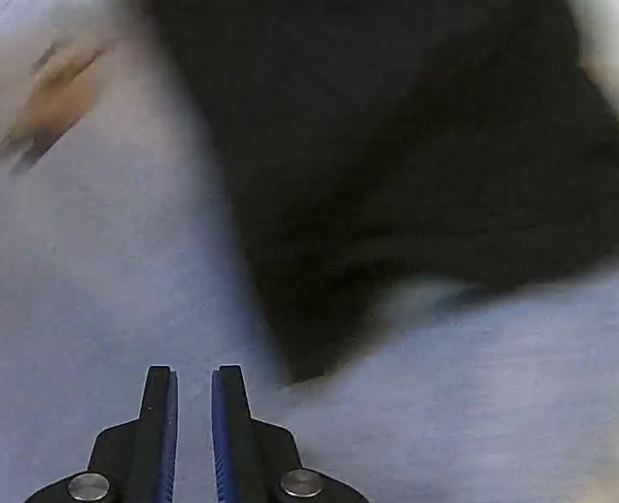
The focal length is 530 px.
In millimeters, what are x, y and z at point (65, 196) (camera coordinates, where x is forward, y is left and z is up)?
(186, 93, 21)

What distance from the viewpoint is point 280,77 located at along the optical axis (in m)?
0.174

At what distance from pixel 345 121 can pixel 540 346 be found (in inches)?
3.47

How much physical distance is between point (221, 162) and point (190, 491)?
0.105 m

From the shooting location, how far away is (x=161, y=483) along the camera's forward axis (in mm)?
80

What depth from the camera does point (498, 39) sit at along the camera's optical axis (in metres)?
0.158

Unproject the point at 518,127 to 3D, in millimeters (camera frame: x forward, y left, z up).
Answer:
(150, -66, 37)

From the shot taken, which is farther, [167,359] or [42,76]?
[42,76]

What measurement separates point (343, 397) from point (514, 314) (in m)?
0.051

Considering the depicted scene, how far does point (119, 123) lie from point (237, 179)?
2.48 inches

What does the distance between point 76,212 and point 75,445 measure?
3.41 inches

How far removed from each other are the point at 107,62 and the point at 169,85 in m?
0.041

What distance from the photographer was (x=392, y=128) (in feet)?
0.514

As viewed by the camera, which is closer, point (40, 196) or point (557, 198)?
point (557, 198)

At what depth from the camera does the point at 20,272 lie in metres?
0.176

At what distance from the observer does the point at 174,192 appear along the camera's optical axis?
172 mm

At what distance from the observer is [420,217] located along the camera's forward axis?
0.487ft

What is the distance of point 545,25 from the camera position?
0.159 meters

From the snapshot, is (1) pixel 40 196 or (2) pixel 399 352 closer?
(2) pixel 399 352

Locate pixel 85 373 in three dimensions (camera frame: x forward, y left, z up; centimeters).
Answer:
(15.3, 7.0, -4.0)

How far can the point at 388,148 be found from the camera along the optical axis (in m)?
0.156
